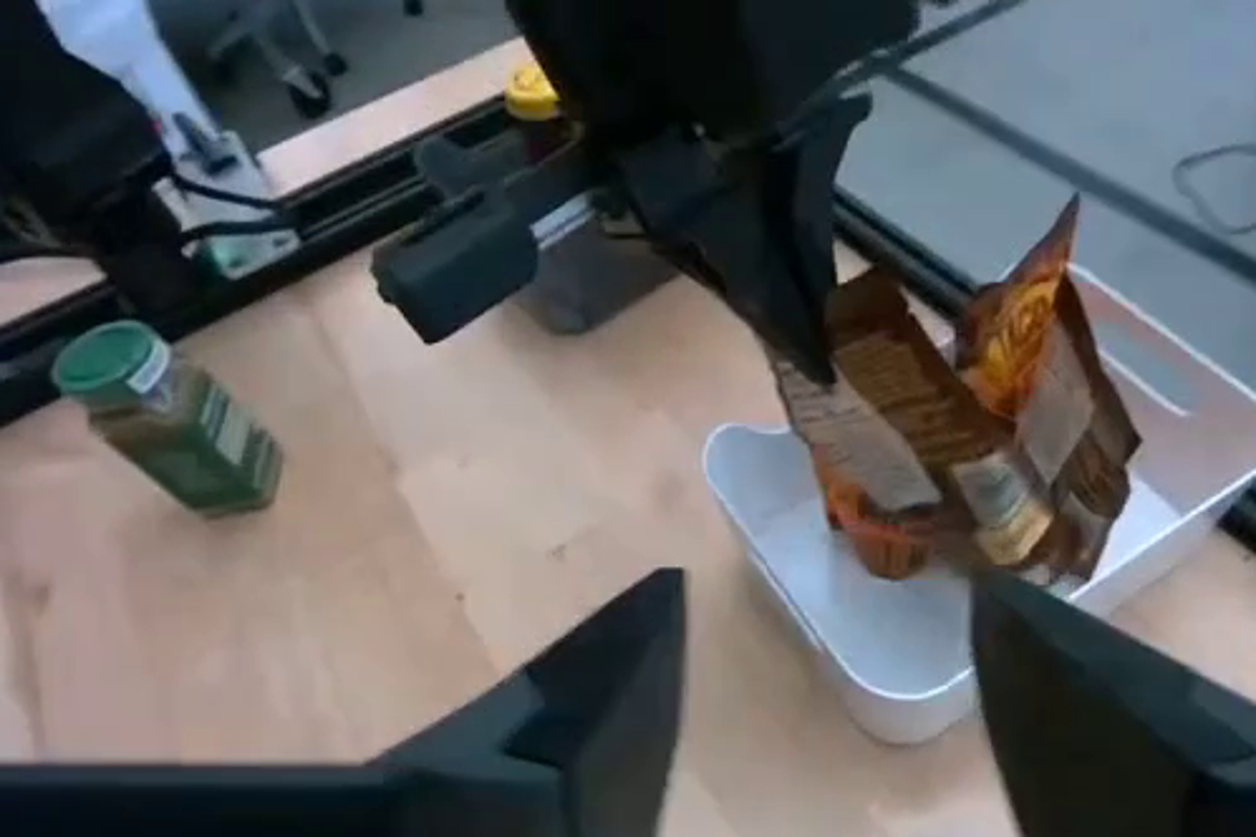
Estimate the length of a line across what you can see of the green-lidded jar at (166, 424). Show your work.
Real size ≈ 5.4 cm
Edges: (131, 460), (213, 378)
Apparent size = √((213 − 131)² + (460 − 378)²) = 116 px
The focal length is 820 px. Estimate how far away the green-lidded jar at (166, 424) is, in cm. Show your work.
Depth = focal length × real size ÷ apparent size = 820 × 5.4 ÷ 116 = 38.2 cm
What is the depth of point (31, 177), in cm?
42.6
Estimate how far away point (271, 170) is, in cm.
63.5
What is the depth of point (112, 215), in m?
0.475
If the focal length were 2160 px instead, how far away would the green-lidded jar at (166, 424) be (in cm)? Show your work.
Depth = focal length × real size ÷ apparent size = 2160 × 5.4 ÷ 116 = 100.6 cm
